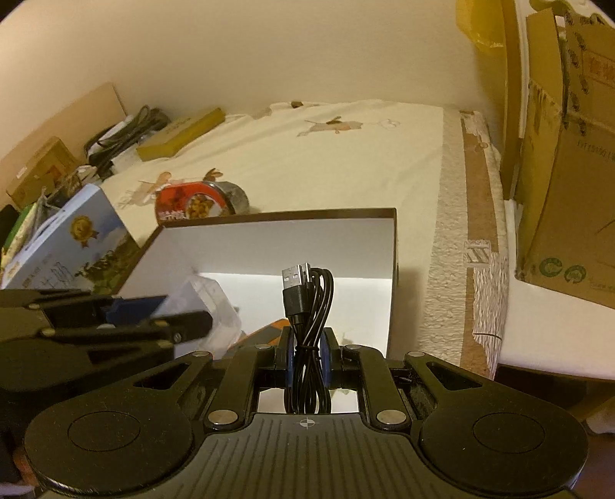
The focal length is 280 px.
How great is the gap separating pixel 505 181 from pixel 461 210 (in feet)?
0.628

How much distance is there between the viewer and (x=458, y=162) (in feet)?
1.713

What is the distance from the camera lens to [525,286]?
14.09 inches

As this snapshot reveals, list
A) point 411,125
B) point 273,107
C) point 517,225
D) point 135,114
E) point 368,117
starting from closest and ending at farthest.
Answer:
point 517,225 < point 411,125 < point 368,117 < point 273,107 < point 135,114

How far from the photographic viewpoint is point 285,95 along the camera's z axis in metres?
1.009

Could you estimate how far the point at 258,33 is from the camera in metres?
0.818

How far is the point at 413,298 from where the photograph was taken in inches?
13.66

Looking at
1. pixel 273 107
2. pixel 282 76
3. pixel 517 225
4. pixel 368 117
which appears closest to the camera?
pixel 517 225

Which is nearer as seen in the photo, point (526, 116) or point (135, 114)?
point (526, 116)

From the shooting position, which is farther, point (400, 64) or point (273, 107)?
point (273, 107)

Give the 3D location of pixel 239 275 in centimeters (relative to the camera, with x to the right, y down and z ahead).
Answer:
(-10.6, 1.4, 44.6)

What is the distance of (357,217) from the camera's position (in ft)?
1.006

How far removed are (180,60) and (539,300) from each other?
5.201 ft

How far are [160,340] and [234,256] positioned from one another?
0.968 ft

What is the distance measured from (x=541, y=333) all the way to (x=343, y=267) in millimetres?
315

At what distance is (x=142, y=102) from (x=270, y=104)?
0.930 metres

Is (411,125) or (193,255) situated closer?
(193,255)

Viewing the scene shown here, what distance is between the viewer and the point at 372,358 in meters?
0.087

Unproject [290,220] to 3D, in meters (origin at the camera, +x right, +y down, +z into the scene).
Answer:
(-0.019, -0.053, 0.335)

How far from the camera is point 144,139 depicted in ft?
3.847

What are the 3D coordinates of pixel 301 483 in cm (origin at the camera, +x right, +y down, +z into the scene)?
(-0.1, 3.8, 3.9)

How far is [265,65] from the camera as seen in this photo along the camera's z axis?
925 millimetres

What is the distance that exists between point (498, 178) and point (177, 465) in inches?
23.85
